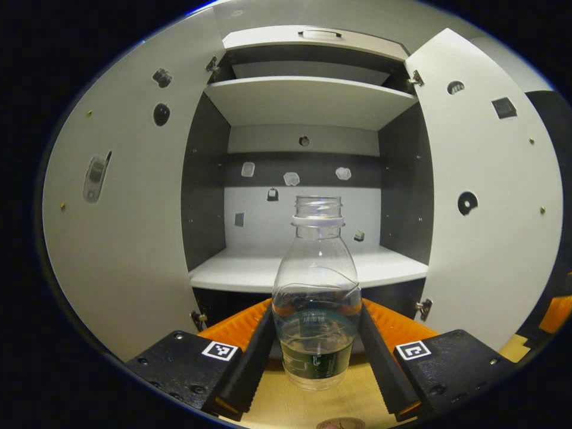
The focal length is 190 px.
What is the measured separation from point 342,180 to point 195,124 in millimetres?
433

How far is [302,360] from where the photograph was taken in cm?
10.0

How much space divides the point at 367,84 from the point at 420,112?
14.3cm

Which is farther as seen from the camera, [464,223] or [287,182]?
[287,182]

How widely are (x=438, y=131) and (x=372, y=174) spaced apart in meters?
0.308

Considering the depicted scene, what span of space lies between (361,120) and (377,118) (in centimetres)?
5.1

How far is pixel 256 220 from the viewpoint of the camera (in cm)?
54.9

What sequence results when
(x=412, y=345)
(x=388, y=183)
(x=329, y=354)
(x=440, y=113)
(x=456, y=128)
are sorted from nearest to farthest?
(x=412, y=345)
(x=329, y=354)
(x=456, y=128)
(x=440, y=113)
(x=388, y=183)

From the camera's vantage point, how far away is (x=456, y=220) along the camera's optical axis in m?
0.210

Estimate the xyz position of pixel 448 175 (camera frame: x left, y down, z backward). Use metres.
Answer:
(-0.266, -0.078, -0.226)

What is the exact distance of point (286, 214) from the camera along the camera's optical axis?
1.792ft

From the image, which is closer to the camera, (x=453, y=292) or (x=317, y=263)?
(x=317, y=263)

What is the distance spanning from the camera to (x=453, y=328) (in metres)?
0.163

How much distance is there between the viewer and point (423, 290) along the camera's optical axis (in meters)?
0.276

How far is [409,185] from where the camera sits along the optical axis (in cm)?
38.0

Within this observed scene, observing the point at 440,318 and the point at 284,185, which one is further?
the point at 284,185

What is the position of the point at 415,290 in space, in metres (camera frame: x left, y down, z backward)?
(-0.266, 0.185, -0.303)

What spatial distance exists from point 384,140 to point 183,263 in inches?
24.81

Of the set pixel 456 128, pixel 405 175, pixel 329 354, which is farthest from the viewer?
pixel 405 175

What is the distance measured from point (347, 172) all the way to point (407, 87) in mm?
347

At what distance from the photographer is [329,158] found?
1.769 ft

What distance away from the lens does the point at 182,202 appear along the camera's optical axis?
0.311 m

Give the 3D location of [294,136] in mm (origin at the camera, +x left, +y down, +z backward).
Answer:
(-17, -272, -539)
